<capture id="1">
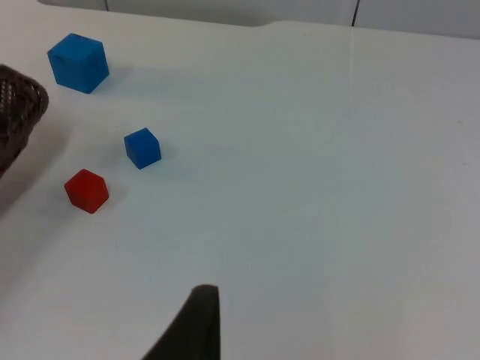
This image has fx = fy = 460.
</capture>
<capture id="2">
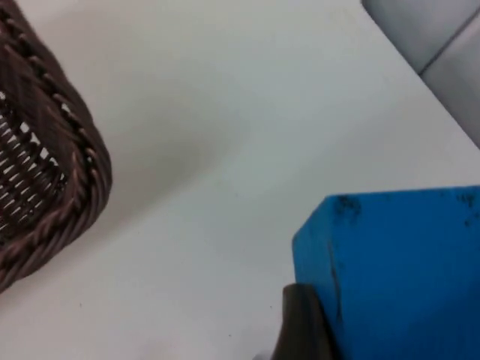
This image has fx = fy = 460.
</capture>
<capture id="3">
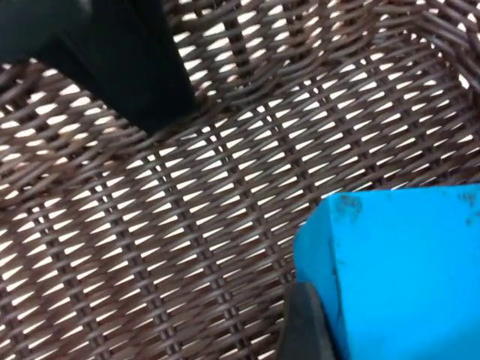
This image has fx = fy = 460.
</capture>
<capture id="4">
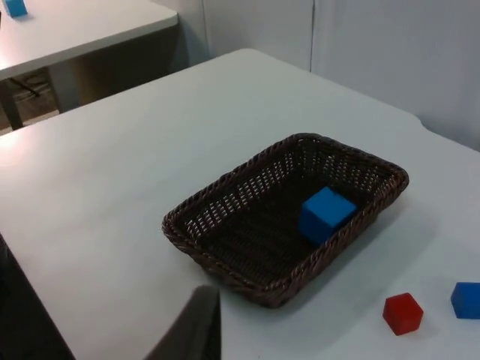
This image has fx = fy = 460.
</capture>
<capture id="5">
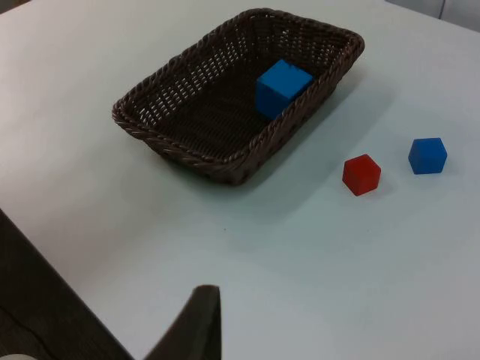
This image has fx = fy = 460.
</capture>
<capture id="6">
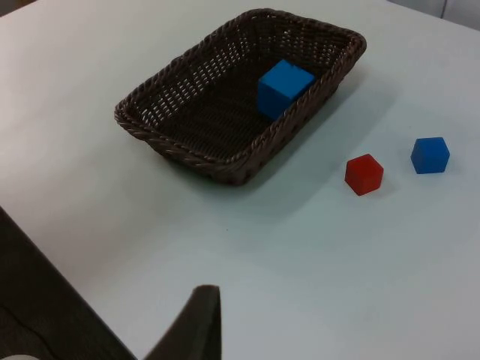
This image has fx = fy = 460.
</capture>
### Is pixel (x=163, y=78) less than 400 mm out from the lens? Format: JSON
{"result": false}

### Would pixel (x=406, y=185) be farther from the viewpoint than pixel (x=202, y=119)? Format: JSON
{"result": false}

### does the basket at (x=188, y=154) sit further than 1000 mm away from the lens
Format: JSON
{"result": false}

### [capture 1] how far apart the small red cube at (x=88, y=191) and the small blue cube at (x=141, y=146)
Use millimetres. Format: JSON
{"result_mm": 78}

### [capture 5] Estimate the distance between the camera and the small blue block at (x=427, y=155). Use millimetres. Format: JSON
{"result_mm": 498}

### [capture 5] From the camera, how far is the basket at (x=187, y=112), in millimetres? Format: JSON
{"result_mm": 598}

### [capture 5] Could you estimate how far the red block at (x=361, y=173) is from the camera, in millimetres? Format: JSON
{"result_mm": 486}

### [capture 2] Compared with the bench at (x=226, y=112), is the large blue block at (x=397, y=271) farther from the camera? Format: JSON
{"result": false}

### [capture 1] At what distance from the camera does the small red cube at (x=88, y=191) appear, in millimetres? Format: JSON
{"result_mm": 459}

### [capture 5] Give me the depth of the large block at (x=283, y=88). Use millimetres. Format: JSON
{"result_mm": 534}

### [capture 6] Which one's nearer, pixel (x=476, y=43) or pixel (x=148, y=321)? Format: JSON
{"result": "pixel (x=148, y=321)"}

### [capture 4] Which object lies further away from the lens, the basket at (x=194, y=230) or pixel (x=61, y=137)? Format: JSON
{"result": "pixel (x=61, y=137)"}

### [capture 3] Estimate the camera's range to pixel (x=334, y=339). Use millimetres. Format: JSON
{"result_mm": 91}

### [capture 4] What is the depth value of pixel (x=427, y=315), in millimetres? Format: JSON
{"result_mm": 513}

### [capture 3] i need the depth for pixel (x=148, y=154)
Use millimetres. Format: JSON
{"result_mm": 196}

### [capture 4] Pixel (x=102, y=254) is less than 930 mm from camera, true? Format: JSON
{"result": true}

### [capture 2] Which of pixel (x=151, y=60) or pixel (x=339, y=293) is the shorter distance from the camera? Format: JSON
{"result": "pixel (x=339, y=293)"}

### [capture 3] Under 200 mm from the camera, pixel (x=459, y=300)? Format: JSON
{"result": true}

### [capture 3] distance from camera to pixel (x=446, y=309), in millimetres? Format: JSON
{"result_mm": 91}

